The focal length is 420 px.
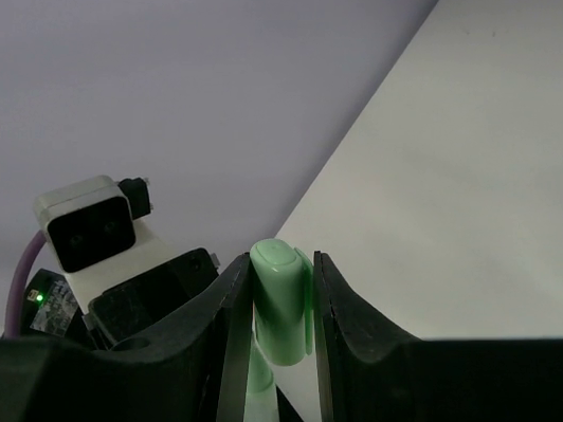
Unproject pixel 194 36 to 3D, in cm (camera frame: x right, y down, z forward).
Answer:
(-12.9, -25.9, 62.3)

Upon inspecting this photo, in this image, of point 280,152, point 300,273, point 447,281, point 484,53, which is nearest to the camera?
point 300,273

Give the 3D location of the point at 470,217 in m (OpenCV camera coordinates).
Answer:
(0.188, 0.006, 0.408)

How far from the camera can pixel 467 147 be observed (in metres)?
0.458

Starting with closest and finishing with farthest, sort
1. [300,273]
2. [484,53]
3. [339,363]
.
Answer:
1. [339,363]
2. [300,273]
3. [484,53]

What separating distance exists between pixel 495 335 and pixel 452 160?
0.692ft

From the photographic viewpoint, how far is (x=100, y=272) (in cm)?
23.3

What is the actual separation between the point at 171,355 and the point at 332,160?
0.651 metres

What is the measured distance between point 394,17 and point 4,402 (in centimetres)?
77.5

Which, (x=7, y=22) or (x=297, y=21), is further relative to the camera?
(x=297, y=21)

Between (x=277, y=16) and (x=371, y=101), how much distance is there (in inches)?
7.90

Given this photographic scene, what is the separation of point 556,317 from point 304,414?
28.9cm

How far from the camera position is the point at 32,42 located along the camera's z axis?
0.565m

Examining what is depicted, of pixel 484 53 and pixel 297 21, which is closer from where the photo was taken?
pixel 484 53

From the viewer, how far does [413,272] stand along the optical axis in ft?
1.431

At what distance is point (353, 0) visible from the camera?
26.22 inches

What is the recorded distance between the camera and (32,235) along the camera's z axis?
664 millimetres

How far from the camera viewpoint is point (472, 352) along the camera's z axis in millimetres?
32

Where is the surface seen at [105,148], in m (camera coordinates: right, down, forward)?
(-0.269, -0.096, 0.649)

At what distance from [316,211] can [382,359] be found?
2.040ft

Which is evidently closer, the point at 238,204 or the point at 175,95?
the point at 175,95

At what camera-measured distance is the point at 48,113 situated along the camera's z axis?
605 millimetres

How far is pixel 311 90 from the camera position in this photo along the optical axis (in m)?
0.704
